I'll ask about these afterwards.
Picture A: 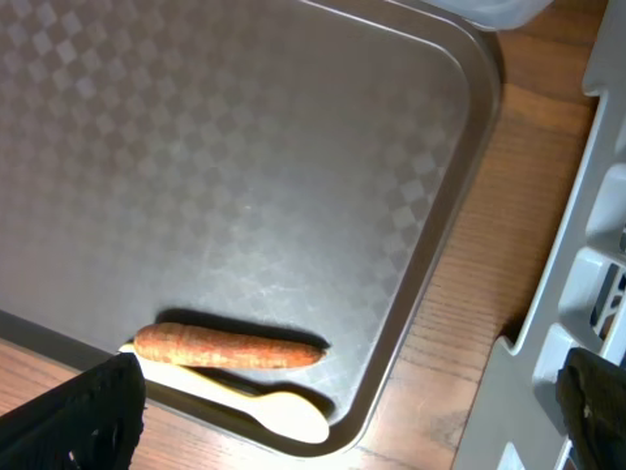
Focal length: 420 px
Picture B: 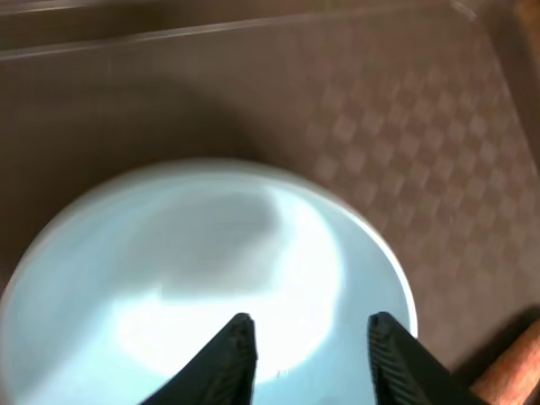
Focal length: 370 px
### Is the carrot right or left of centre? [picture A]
left

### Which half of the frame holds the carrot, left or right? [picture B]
right

